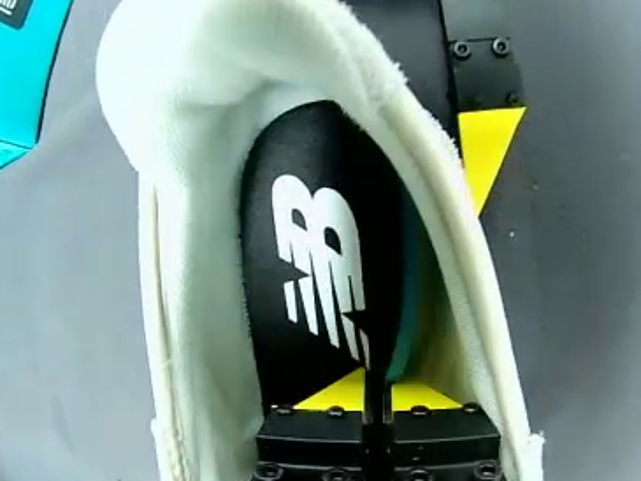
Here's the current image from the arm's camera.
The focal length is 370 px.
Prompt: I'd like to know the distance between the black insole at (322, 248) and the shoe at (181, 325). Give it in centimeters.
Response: 5 cm.

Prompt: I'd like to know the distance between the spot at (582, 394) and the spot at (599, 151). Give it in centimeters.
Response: 11 cm.

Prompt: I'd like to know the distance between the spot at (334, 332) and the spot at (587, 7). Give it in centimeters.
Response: 19 cm.

